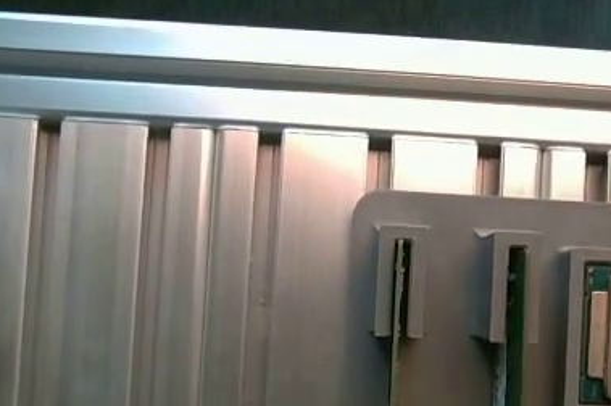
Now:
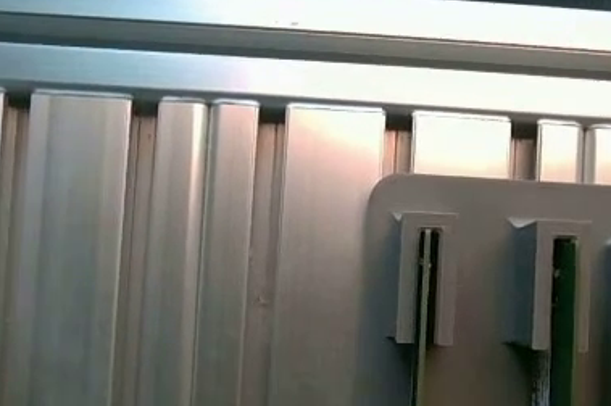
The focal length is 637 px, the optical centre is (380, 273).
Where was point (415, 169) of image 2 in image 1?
[393, 186]
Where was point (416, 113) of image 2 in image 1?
[395, 137]
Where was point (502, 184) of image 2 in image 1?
[468, 199]
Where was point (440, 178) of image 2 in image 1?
[415, 194]
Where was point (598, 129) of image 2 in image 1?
[554, 151]
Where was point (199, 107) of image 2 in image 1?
[206, 132]
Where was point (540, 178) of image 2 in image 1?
[503, 193]
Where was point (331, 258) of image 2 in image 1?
[321, 263]
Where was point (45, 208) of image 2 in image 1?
[74, 220]
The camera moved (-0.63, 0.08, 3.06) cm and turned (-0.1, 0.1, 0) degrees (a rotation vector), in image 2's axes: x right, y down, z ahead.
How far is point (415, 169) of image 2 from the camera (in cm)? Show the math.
Match in image 1: (393, 186)
Lens distortion: small
Without the rotation = (393, 186) rotated by (0.1, -0.1, 0) degrees = (392, 185)
Parallax in x = 392 − 415 = -23 px
Pixels from centre = 392 − 380 = 12 px
Depth = (focal length × move right − pixels from centre × move ahead) / parallax = (637 × (-0.63) − 12 × 3.06) / (-23) = (-401.31 − 36.72) / (-23) = -438.03 / (-23) = 19.0 cm
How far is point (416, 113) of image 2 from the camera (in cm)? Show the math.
Match in image 1: (395, 137)
Lens distortion: small
Without the rotation = (395, 137) rotated by (0.1, -0.1, 0) degrees = (394, 136)
Parallax in y = 136 − 113 = 23 px
Pixels from centre = 136 − 273 = -137 px
Depth = (focal length × move down − pixels from centre × move ahead) / parallax = (637 × 0.08 − (-137) × 3.06) / 23 = (50.96 − (-419.22)) / 23 = 470.18 / 23 = 20.4 cm
